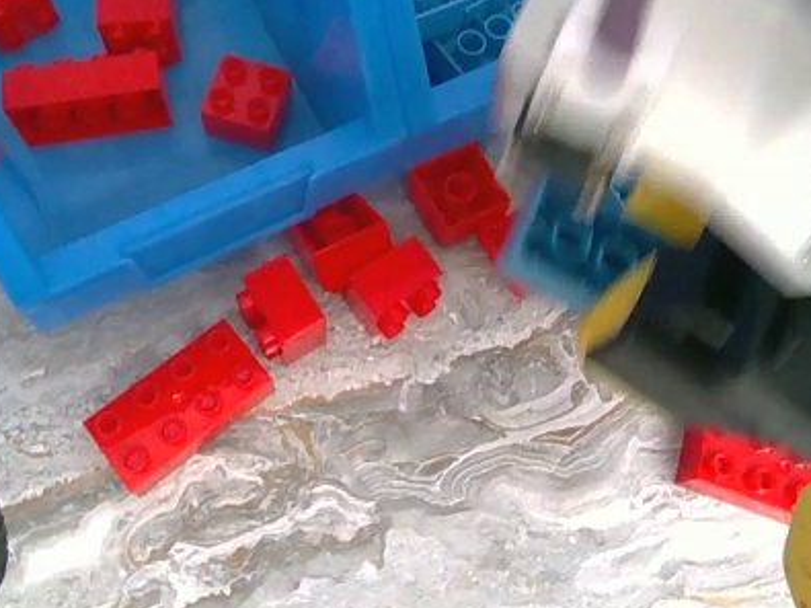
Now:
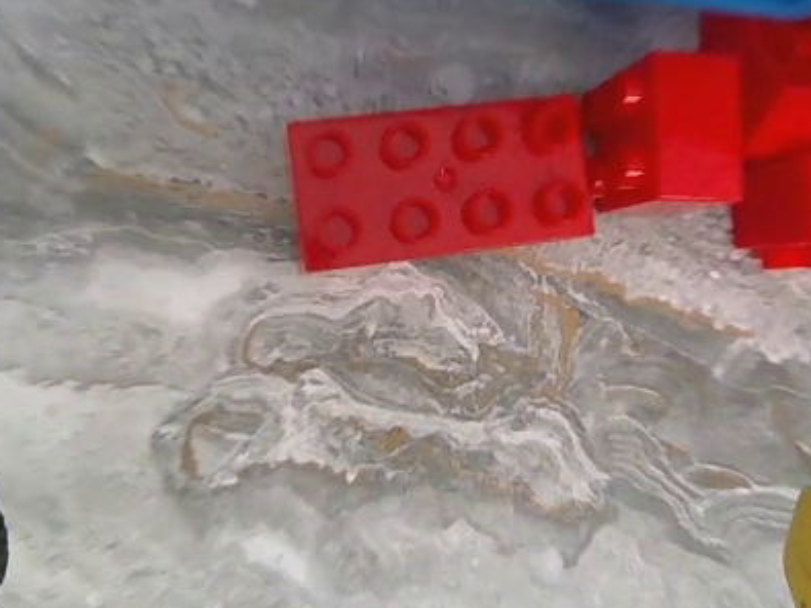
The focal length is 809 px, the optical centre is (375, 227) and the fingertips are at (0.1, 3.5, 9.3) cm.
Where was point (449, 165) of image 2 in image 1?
[175, 391]
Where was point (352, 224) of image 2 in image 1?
[143, 452]
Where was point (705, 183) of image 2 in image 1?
[303, 322]
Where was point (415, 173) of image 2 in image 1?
[160, 406]
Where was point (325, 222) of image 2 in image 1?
[128, 460]
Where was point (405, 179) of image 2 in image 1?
[157, 413]
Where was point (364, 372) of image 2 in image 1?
[204, 529]
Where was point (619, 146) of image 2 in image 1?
[257, 329]
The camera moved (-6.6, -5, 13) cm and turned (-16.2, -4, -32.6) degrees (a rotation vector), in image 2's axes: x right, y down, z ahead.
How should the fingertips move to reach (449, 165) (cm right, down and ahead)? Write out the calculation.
Same point in image 1: (175, 391)
Lens distortion: small
Without the rotation = (175, 391) rotated by (16.2, 4, 32.6) degrees = (239, 55)
Disparity in x = 239 − 449 = -210 px
Pixels from centre = 239 − 375 = -136 px
Depth = (focal length × move right − pixels from centre × move ahead) / disparity = (809 × (-6.6) − (-136) × 13) / (-210) = (-5339.4 − (-1768)) / (-210) = -3571.4 / (-210) = 17.0 cm
Right of the camera = (x − centre x) × depth / focal length = (449 − 375) × 17.0 / 809 = 1.6 cm
Down from the camera = (y − centre y) × depth / focal length = (165 − 227) × 17.0 / 809 = -1.3 cm
Offset = (right, down, depth) − fingertips = (1.6, -1.3, 17.0) − (0.1, 3.5, 9.3) = (1.5, -4.8, 7.7) cm
Between the fingers? no
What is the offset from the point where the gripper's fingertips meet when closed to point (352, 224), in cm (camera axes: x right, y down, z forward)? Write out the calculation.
Same point in image 1: (143, 452)
Lens distortion: small
Without the rotation = (143, 452) rotated by (16.2, 4, 32.6) degrees = (185, 89)
Disparity in x = 185 − 352 = -167 px
Pixels from centre = 185 − 375 = -190 px
Depth = (focal length × move right − pixels from centre × move ahead) / disparity = (809 × (-6.6) − (-190) × 13) / (-167) = (-5339.4 − (-2470)) / (-167) = -2869.4 / (-167) = 17.2 cm
Right of the camera = (x − centre x) × depth / focal length = (352 − 375) × 17.2 / 809 = -0.5 cm
Down from the camera = (y − centre y) × depth / focal length = (224 − 227) × 17.2 / 809 = -0.1 cm
Offset = (right, down, depth) − fingertips = (-0.5, -0.1, 17.2) − (0.1, 3.5, 9.3) = (-0.6, -3.6, 7.9) cm
Between the fingers? no
